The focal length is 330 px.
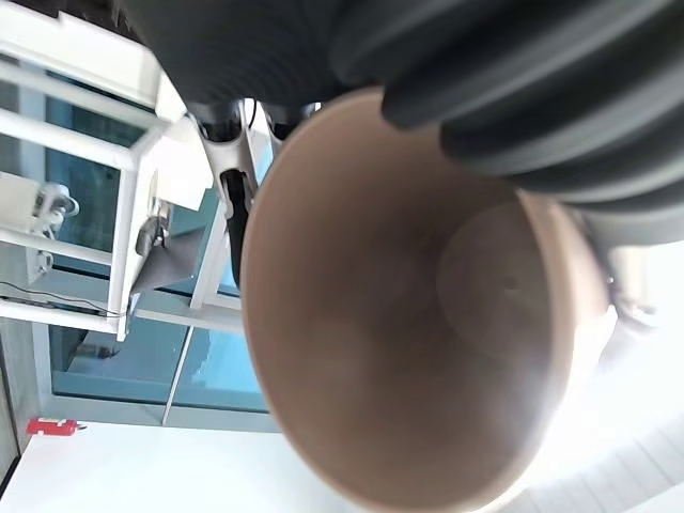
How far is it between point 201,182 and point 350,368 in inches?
46.15

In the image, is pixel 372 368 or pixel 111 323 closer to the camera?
pixel 372 368

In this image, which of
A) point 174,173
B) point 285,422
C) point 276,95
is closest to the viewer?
point 276,95

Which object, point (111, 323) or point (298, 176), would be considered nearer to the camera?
point (298, 176)

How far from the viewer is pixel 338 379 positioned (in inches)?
5.30

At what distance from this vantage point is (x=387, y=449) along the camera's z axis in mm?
118

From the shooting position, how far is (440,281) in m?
0.15

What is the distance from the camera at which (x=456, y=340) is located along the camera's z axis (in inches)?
5.94

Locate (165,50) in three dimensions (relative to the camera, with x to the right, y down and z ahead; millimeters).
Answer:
(-50, -62, 91)

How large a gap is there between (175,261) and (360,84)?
4.479 ft

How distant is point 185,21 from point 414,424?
0.14 metres

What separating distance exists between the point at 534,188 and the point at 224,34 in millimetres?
80

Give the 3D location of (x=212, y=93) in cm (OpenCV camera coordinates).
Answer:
(-4.3, -5.8, 10.5)

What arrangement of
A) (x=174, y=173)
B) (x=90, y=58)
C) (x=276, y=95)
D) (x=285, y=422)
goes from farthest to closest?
(x=174, y=173) → (x=90, y=58) → (x=285, y=422) → (x=276, y=95)

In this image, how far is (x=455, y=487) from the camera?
0.317ft

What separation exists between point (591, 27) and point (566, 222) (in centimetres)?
3.7

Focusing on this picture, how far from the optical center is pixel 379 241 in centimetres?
14.6

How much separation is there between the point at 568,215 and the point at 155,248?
1534 mm

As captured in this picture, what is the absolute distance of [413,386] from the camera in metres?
0.14

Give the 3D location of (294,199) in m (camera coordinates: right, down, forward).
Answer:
(-0.019, -0.028, 0.119)

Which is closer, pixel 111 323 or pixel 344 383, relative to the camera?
pixel 344 383

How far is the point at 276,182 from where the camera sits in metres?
0.11

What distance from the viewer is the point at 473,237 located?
14.4 centimetres
